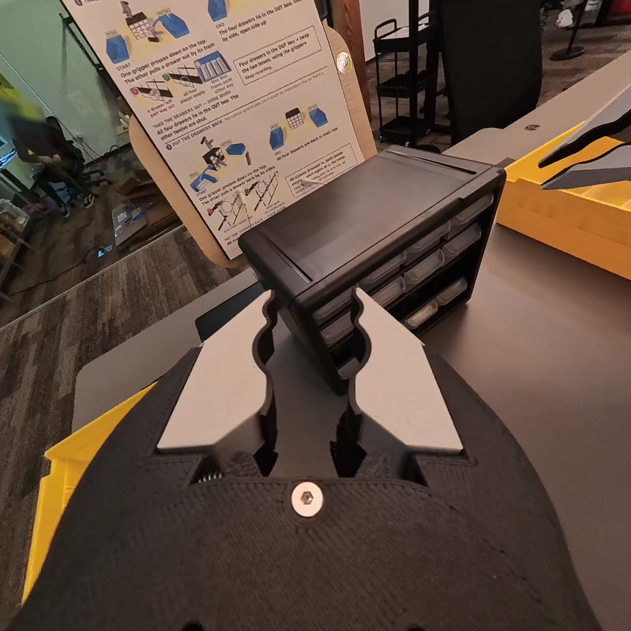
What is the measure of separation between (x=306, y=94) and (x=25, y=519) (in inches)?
77.82

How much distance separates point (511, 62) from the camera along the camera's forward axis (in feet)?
2.825

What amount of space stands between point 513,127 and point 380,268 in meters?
0.892

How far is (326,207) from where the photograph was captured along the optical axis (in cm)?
30.9

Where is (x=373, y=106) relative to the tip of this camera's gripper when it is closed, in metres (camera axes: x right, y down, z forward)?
(0.672, -2.419, 2.927)

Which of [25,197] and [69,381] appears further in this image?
[25,197]

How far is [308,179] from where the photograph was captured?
1.407ft

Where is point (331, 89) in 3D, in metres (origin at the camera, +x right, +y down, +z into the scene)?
(0.025, -0.340, 0.399)

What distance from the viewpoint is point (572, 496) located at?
0.874 ft

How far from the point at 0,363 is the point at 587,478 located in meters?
3.173

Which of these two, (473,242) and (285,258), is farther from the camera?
(473,242)

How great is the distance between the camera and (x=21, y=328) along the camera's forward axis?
2226 millimetres

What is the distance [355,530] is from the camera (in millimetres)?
46

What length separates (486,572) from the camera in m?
0.041

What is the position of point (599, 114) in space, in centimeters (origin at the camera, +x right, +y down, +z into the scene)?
(21.9, -15.5, 20.4)

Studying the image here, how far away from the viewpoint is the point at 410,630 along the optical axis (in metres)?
0.037

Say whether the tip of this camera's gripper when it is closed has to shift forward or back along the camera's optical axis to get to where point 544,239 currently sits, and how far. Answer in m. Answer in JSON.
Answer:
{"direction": "forward", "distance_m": 0.301}

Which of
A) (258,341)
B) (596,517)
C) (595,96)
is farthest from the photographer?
(595,96)

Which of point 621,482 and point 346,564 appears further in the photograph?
point 621,482

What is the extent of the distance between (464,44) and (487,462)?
114.7cm

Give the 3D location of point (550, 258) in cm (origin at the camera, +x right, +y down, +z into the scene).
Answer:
(39.1, -9.5, 44.0)

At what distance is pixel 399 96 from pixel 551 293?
7.522 feet

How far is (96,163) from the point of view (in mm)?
4937

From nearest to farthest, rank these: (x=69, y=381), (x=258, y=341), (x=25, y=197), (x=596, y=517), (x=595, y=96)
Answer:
1. (x=258, y=341)
2. (x=596, y=517)
3. (x=595, y=96)
4. (x=69, y=381)
5. (x=25, y=197)

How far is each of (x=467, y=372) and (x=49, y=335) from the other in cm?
281.4

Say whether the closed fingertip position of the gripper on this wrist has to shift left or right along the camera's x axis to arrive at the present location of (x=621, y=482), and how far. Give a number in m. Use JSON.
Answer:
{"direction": "right", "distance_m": 0.304}

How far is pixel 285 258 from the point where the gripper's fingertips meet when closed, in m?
0.131
